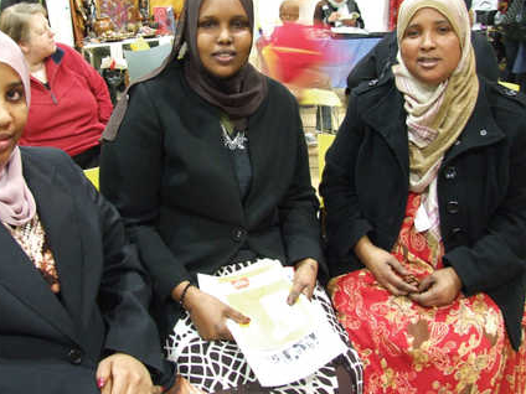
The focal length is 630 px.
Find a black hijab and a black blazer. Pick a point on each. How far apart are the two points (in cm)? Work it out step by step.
Black hijab: at (196, 74), depth ≈ 140.8 cm
Black blazer: at (204, 183), depth ≈ 137.3 cm
Gap in the image plane ≈ 24.1 cm
Depth gap = 140.8 - 137.3 = 3.5 cm
Distance = sqrt(gap in the image plane^2 + depth gap^2) = sqrt(24.1^2 + 3.5^2) = 24.4 cm
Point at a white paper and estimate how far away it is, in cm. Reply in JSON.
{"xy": [276, 323], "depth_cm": 122.2}
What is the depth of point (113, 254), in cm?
129.3
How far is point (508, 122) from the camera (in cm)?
137.0
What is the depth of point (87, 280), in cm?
119.1
